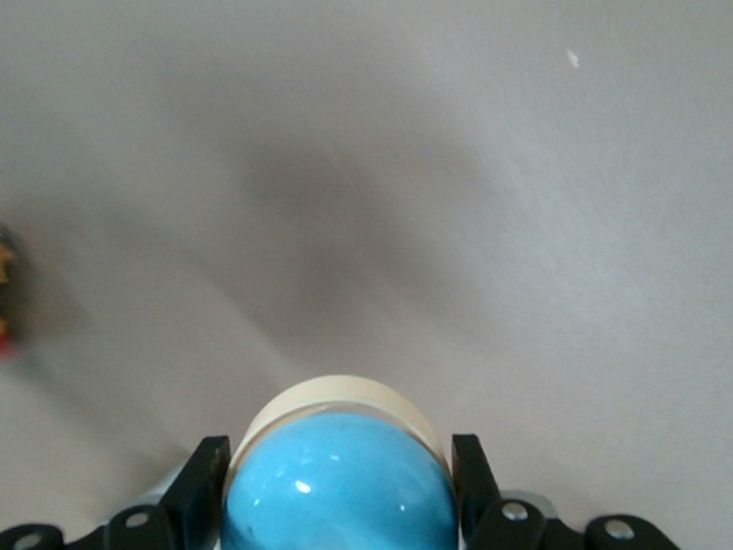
3D dist the bell near (340, 495) to the spot at (602, 198) - 20.2 cm
far object the spot at (434, 343) vs the bell near (340, 495) - the spot at (434, 343)
Distance (the spot at (549, 173), the spot at (434, 343)) - 10.3 cm
the spot at (190, 187)–the spot at (41, 478) distance - 20.4 cm
the spot at (190, 187) depth (from camera) - 28.1 cm
camera-to-spot at (549, 173) distance - 25.7 cm
distance from camera to the spot at (41, 478) - 32.9 cm
